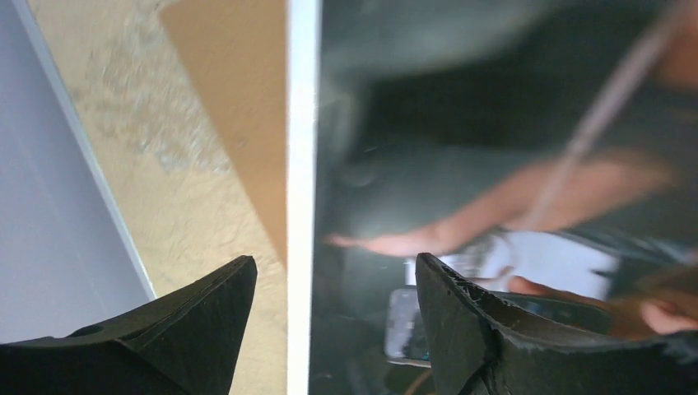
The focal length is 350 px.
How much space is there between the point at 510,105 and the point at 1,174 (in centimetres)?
32.9

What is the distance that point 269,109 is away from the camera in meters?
0.211

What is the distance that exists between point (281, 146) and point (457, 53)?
0.373 feet

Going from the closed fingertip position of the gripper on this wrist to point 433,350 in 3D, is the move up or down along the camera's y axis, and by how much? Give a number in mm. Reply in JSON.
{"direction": "down", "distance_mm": 25}

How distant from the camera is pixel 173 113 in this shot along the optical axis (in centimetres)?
22.5

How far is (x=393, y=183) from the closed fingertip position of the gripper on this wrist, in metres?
0.082

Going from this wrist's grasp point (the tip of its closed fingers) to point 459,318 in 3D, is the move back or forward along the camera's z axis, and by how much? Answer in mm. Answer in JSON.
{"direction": "back", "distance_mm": 57}

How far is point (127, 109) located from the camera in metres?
0.230

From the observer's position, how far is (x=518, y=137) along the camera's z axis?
19.3cm

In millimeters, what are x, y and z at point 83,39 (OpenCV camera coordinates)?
(-169, -101, 219)

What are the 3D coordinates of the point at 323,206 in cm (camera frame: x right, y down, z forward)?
(-1.9, 0.4, 22.8)

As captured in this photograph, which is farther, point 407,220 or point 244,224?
point 244,224

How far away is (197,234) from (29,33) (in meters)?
0.172

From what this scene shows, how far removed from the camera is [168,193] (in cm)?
24.8

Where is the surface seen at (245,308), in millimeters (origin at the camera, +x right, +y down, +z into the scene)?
(-40, 40, 131)

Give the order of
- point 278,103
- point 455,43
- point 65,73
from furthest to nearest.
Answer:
point 65,73 → point 278,103 → point 455,43

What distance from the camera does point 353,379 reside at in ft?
0.908

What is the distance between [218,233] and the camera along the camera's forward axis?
251 millimetres

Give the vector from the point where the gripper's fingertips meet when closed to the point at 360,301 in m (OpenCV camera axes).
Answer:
(0.012, 0.046, 0.101)

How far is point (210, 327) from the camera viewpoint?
98 mm

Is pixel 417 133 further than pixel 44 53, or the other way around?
pixel 44 53

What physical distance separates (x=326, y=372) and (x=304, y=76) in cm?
22.0

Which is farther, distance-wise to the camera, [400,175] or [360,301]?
[360,301]

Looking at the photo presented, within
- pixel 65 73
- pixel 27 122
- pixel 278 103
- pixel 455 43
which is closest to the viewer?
pixel 455 43

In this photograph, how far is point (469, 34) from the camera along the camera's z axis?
18.1 centimetres

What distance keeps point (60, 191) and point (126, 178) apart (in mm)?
69

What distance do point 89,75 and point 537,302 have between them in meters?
0.325
